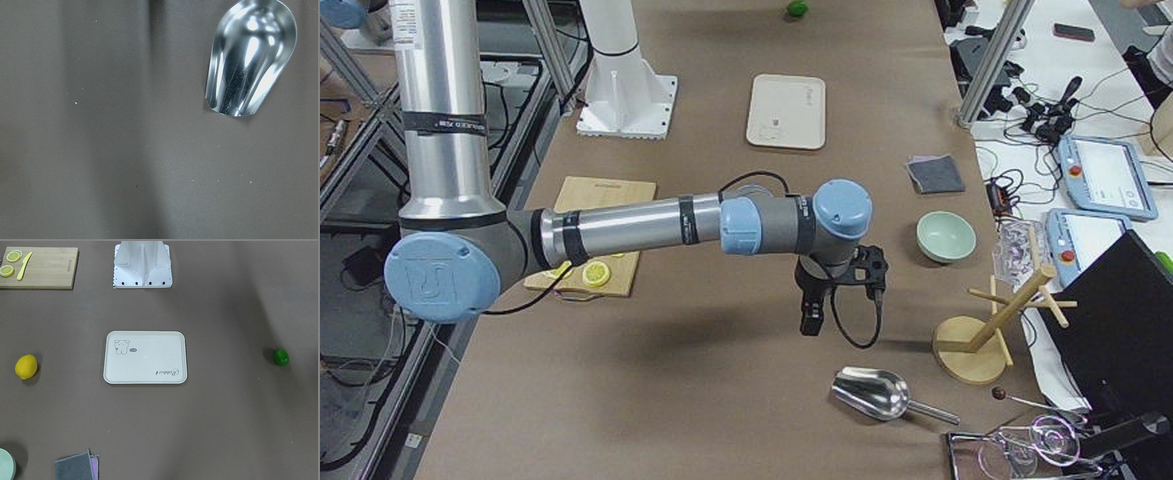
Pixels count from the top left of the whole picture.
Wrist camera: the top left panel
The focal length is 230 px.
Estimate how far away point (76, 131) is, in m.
0.332
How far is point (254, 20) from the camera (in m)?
0.286
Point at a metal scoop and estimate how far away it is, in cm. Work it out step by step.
Position in the image: (251, 60)
Endpoints: (211, 47), (285, 66)
Span in the image = sqrt((285 - 211)^2 + (66 - 47)^2) = 76 px
Real span: about 9.6 cm
Depth = focal length * real span / span in the image = 230 * 9.6 / 76 = 29.1 cm
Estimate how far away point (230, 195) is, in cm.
32.9
